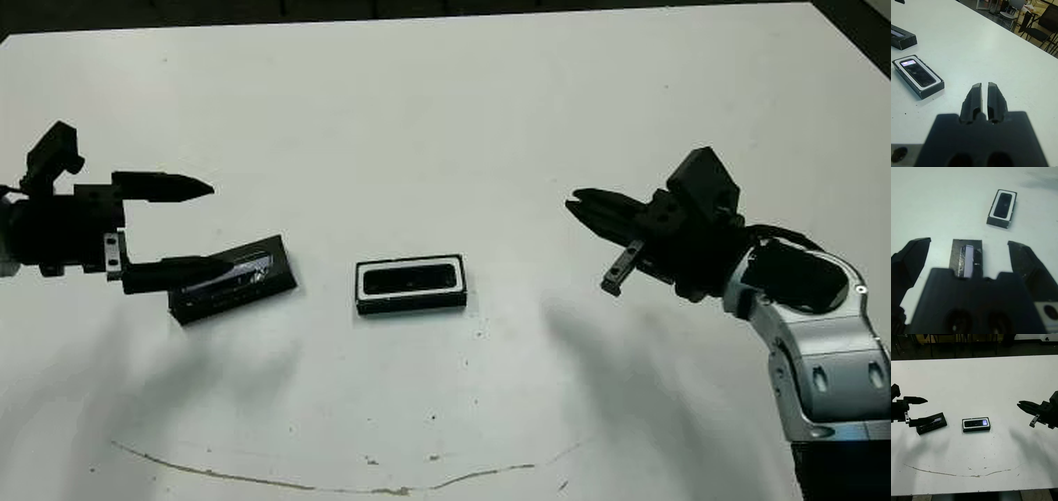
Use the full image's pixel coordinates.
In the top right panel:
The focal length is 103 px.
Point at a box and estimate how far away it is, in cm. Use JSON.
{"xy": [921, 89], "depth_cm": 18.1}
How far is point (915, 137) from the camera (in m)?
0.153
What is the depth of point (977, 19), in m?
0.562
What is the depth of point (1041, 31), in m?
2.049
